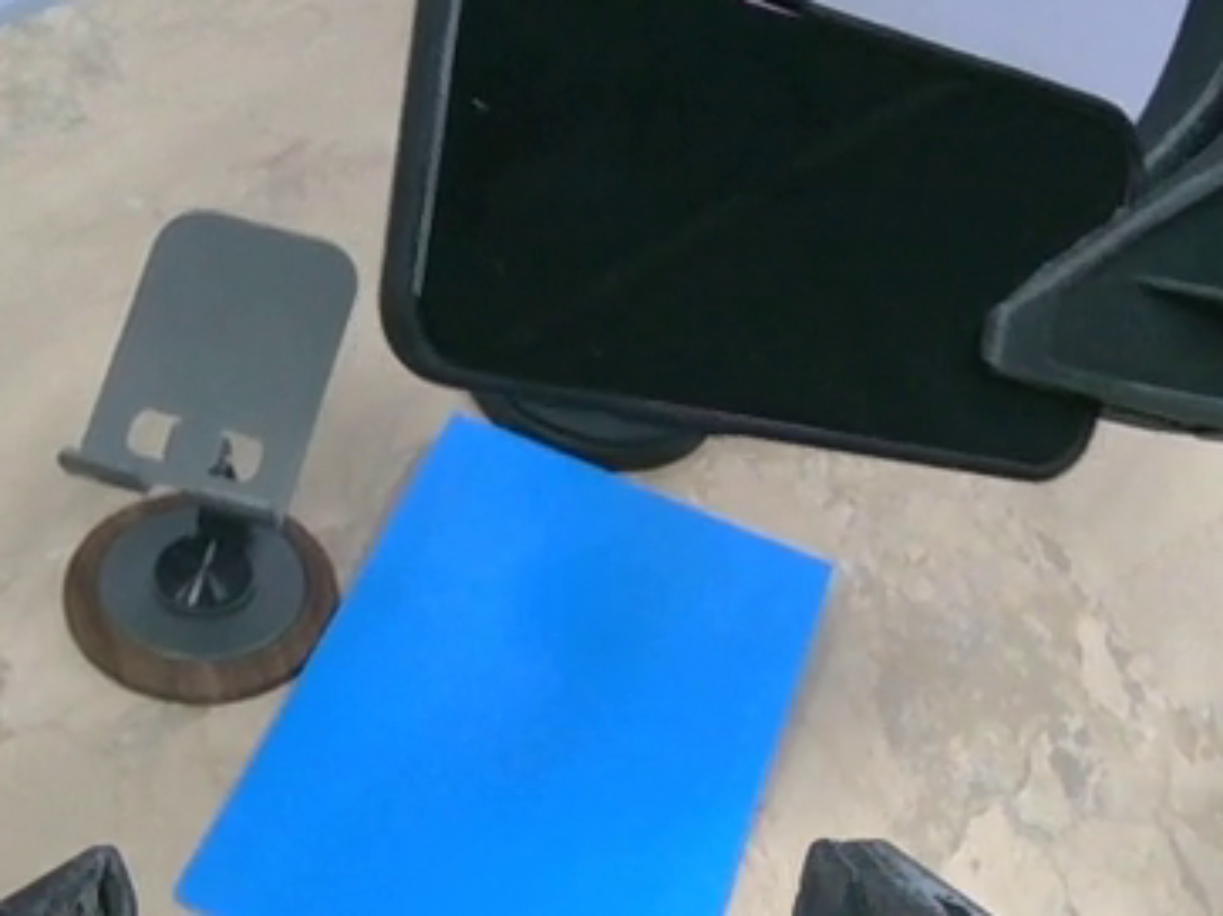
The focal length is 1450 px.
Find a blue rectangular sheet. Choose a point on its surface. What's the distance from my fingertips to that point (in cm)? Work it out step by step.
Where the fingertips would meet: at (494, 879), depth ≈ 14.8 cm
Blue rectangular sheet: at (473, 840), depth ≈ 46.9 cm
Ahead = object depth − fingertip depth = 46.9 − 14.8 = 32.1 cm
Right of the fingertips ≈ -2.4 cm
Down from the fingertips ≈ 4.2 cm
Total distance = √(ahead² + right² + down²) = √(32.1² + (-2.4)² + 4.2²) = 32.5 cm
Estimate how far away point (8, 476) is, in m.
0.53
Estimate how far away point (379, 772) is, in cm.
47.8
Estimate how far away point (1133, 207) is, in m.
0.28
